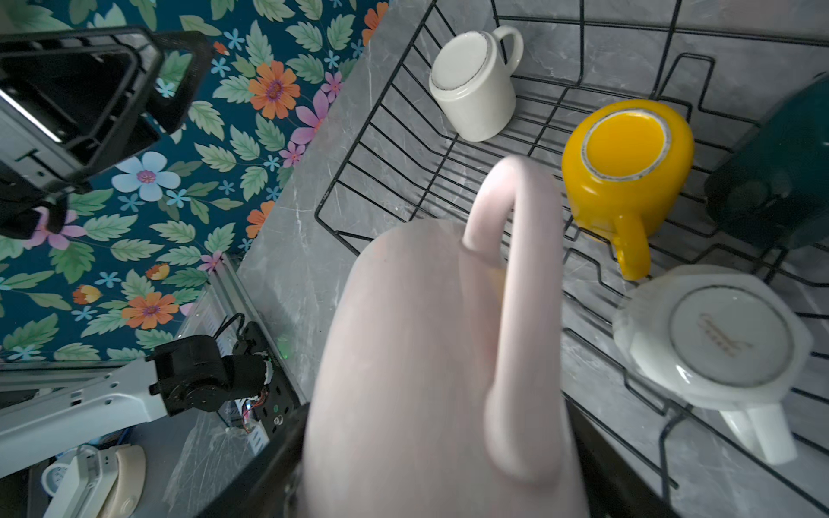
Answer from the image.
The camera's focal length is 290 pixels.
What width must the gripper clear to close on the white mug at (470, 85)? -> 9.7 centimetres
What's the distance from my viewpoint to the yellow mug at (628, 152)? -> 19.6 centimetres
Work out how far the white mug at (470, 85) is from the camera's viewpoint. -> 30.2 centimetres
